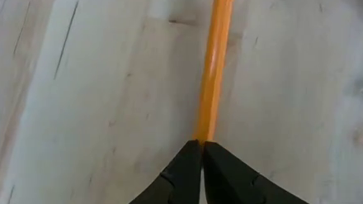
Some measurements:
Input: Distance of point (313, 76) from the lens? (in centimetres)
Output: 10.9 centimetres.
Input: i need the depth for point (203, 131)
(in centimetres)
Output: 10.5 centimetres.
Input: Depth of the pencil at (214, 53) from the viewer? (in centimetres)
Output: 10.6 centimetres.
Input: I'm wondering how far point (211, 11) is from point (164, 160). (in centimetres)
Output: 6.6 centimetres.
Input: Camera-to-point (196, 31) range? (in centimetres)
Output: 11.5 centimetres.
